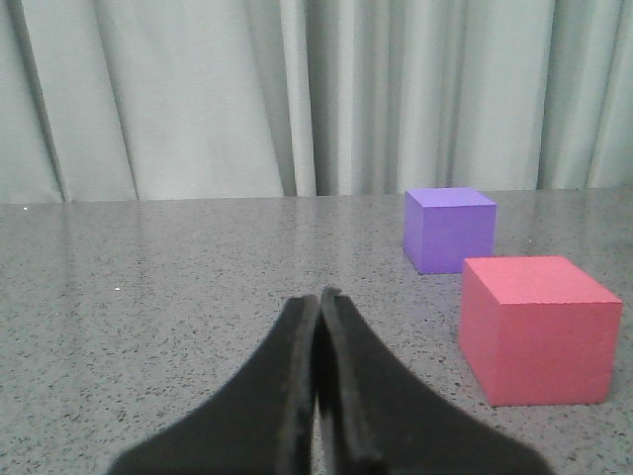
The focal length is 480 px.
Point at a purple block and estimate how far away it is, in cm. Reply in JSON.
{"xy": [450, 228], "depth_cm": 39.9}
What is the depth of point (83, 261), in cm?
45.7
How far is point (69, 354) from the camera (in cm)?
30.6
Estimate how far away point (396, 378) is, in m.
0.079
